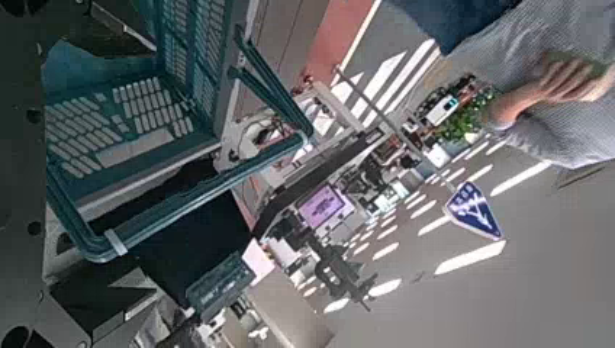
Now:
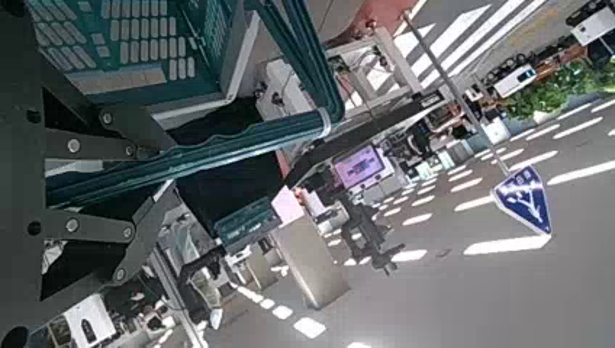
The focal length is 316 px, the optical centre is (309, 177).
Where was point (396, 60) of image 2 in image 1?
[336, 106]
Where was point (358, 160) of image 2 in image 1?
[320, 200]
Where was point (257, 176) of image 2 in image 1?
[224, 233]
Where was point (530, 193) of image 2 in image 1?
[475, 204]
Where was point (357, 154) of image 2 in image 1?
[317, 195]
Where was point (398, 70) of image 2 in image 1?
[339, 115]
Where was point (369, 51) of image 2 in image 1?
[310, 102]
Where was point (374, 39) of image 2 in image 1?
[313, 92]
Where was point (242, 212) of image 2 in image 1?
[214, 272]
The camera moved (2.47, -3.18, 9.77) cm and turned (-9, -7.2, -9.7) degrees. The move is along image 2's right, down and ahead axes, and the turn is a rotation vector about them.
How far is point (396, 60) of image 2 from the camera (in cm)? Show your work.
Match in image 1: (336, 106)
Lens distortion: small
With the camera's turn undone = (336, 106) rotated by (9, 7.2, 9.7) degrees = (396, 59)
Parallax in y = 59 − 60 = -1 px, too small to triangulate
Estimated depth ≈ 229.6 cm
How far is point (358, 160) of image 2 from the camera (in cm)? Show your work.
Match in image 1: (320, 200)
Lens distortion: small
With the camera's turn undone = (320, 200) rotated by (9, 7.2, 9.7) degrees = (360, 155)
Parallax in y = 155 − 160 = -5 px, too small to triangulate
Estimated depth ≈ 208.8 cm
